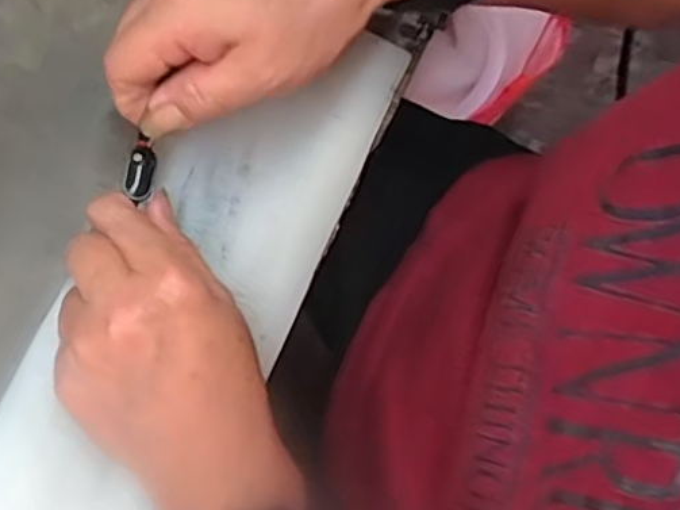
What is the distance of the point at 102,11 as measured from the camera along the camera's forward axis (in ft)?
1.19

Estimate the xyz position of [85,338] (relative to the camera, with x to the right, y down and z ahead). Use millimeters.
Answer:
(-91, 30, 270)

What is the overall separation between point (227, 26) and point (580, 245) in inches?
5.29

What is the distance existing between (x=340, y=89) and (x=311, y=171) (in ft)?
0.13

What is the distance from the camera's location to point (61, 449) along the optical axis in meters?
0.30

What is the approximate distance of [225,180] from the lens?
347mm

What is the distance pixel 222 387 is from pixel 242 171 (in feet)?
0.36

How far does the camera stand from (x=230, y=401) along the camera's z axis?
0.924ft

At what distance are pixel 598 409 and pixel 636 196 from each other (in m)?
0.07

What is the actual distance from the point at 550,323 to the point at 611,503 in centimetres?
5.7

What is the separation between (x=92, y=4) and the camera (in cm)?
36.1

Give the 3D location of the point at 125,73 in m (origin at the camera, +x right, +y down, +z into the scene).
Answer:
(-0.079, -0.067, 0.277)

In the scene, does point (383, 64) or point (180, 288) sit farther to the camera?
point (383, 64)

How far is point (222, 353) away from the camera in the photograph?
28.1 cm

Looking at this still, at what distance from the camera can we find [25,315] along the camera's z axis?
1.040 feet

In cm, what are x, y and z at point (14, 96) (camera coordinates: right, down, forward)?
(-15.2, -7.4, 34.1)

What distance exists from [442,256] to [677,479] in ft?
0.66

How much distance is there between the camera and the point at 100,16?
36.1 centimetres

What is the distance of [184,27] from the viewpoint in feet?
0.86
